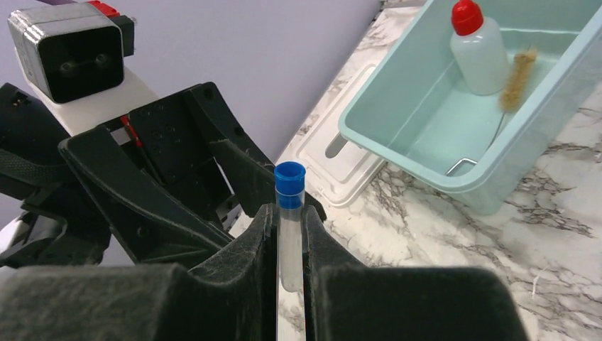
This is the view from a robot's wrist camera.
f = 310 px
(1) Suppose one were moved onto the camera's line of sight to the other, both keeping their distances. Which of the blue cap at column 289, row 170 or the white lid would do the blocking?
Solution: The blue cap.
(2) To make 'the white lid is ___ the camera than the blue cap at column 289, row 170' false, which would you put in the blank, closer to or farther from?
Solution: Closer to.
